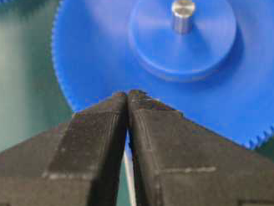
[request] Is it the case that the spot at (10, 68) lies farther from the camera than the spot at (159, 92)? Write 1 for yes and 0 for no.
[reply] 1
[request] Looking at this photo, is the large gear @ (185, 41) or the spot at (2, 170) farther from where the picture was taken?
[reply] large gear @ (185, 41)
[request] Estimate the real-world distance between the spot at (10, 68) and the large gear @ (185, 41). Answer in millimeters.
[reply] 133
